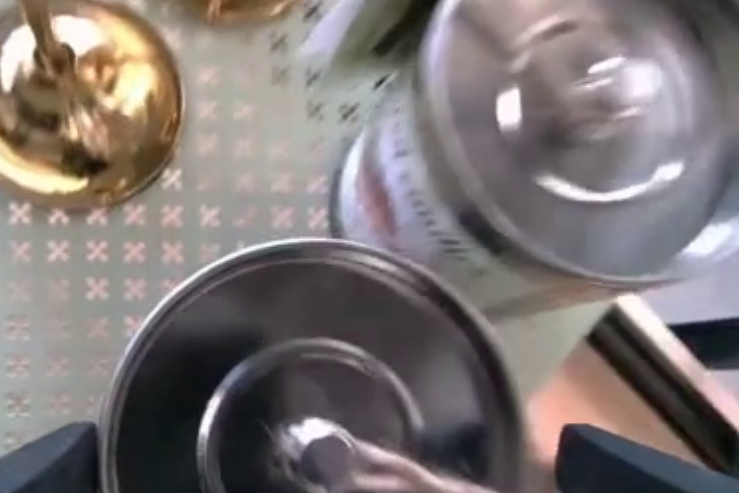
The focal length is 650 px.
The left-right offset of the silver cylindrical holder located at (x=308, y=466) with respect to the end effector is 0.6cm to the left.
